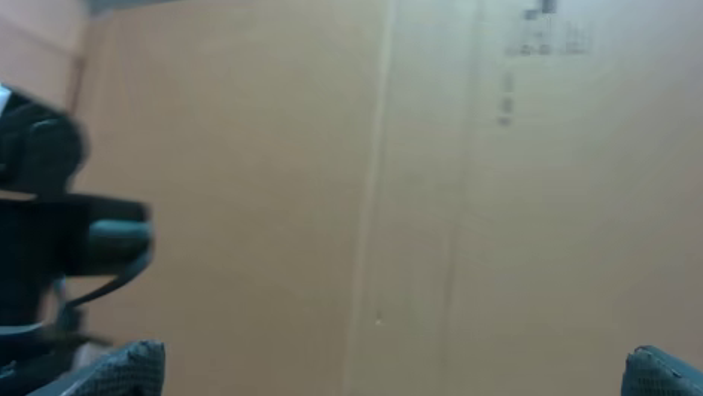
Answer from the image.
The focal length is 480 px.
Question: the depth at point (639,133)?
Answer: 54.8 cm.

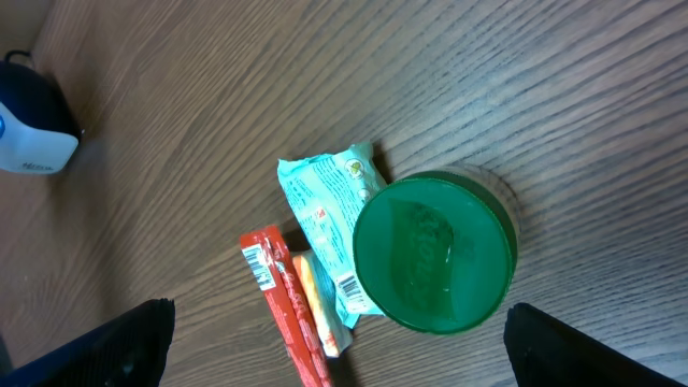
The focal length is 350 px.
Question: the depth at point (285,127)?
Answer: 27.0 cm.

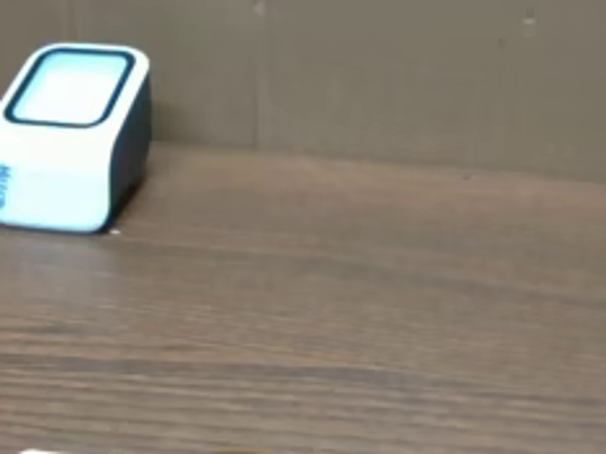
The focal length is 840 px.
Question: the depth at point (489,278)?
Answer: 49.0 cm.

